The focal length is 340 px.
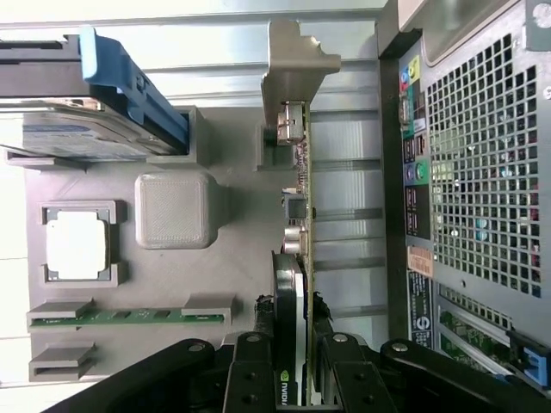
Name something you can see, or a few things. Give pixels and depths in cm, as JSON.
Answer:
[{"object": "hard drive", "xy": [78, 128], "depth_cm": 15.1}, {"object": "graphics card", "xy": [290, 292], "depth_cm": 13.5}, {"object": "computer case", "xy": [482, 156], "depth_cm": 16.7}, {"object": "processor chip", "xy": [77, 244], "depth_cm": 24.7}, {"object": "gray tray", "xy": [233, 258], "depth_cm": 26.8}, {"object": "memory stick", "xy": [120, 316], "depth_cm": 25.0}]

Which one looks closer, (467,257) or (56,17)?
(467,257)

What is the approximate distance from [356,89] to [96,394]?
0.863ft

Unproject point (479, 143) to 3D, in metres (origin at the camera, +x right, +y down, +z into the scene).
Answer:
(0.103, -0.034, 0.168)

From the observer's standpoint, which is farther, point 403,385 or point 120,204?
point 120,204

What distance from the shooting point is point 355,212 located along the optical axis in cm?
27.6

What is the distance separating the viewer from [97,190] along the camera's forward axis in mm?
261

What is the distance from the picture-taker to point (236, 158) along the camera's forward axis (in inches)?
10.46

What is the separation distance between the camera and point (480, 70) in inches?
6.55

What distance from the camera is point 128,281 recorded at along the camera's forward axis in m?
0.27

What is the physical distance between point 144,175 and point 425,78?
18.7 centimetres

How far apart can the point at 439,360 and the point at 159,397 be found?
77 mm

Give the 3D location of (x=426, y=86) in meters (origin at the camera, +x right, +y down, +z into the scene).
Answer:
(0.098, -0.080, 0.217)

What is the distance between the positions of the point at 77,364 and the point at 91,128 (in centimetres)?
18.5

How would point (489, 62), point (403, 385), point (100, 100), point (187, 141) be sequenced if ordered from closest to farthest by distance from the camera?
point (403, 385) → point (100, 100) → point (489, 62) → point (187, 141)

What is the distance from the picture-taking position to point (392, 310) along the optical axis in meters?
0.27

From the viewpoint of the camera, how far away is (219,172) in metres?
0.27

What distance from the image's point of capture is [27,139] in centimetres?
17.2
